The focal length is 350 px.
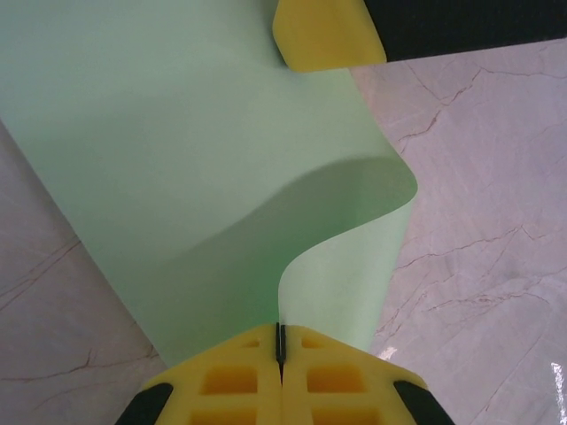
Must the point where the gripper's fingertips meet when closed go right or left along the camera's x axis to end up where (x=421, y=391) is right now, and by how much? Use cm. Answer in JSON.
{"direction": "right", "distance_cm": 2.4}

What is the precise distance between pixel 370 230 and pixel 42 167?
10.3 centimetres

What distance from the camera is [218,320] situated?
0.100m

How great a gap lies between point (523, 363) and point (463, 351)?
0.060 metres

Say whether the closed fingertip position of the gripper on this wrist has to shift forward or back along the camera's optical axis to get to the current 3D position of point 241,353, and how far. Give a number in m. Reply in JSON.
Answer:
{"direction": "back", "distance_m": 0.019}

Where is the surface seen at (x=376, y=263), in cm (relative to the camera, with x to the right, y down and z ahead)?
(3.7, 1.9, 13.1)

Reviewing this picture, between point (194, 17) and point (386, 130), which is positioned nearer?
point (194, 17)

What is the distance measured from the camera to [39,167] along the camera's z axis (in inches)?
3.07

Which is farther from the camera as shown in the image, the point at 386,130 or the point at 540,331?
the point at 540,331

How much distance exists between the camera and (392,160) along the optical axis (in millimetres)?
135

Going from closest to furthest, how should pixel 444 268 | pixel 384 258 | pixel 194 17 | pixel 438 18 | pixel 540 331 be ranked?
1. pixel 438 18
2. pixel 194 17
3. pixel 384 258
4. pixel 444 268
5. pixel 540 331

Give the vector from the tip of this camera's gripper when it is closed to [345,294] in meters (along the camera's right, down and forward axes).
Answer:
(0.023, -0.007, 0.029)

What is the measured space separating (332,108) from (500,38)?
0.058m

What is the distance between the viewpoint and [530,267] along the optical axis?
193 mm

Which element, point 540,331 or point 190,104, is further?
point 540,331

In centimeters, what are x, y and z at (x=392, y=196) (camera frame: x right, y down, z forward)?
(4.5, -0.7, 13.6)

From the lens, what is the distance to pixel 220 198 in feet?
0.327

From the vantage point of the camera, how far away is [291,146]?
0.111 metres

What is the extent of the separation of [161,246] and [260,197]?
3.2cm

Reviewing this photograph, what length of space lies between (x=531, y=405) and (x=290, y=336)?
0.201 meters

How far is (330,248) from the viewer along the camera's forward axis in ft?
0.394

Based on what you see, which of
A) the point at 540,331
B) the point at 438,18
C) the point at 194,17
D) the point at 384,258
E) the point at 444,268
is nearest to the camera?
the point at 438,18

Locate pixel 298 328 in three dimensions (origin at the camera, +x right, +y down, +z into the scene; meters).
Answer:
(0.005, 0.028, 0.086)

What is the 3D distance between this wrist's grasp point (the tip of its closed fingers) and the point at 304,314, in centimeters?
2.2

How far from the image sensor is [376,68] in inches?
5.12

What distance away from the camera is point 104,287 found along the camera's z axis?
0.086m

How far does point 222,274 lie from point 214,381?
1.35 inches
